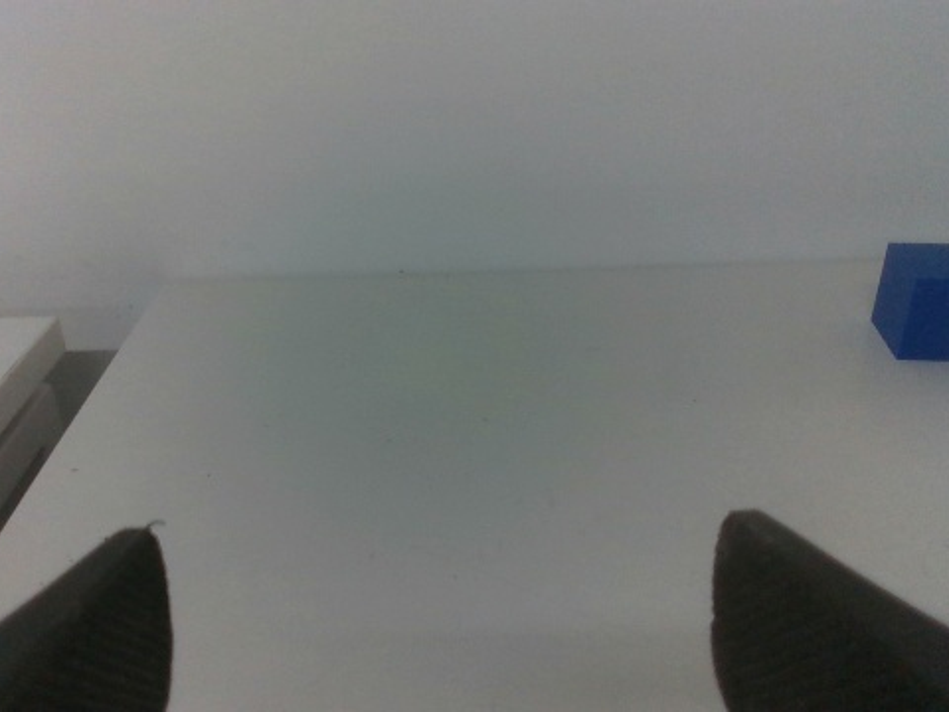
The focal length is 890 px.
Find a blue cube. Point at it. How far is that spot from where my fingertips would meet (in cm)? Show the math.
Where the fingertips would meet: pixel (449, 576), depth ≈ 11.9 cm
Blue cube: pixel (946, 289), depth ≈ 47.3 cm
Forward = object depth − fingertip depth = 47.3 − 11.9 = 35.4 cm
Right of the fingertips ≈ 27.2 cm
Down from the fingertips ≈ -6.6 cm
Distance = √(forward² + right² + down²) = √(35.4² + 27.2² + (-6.6)²) = 45.1 cm
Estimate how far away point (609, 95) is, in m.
0.574
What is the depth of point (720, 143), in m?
0.586
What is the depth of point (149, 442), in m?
0.466
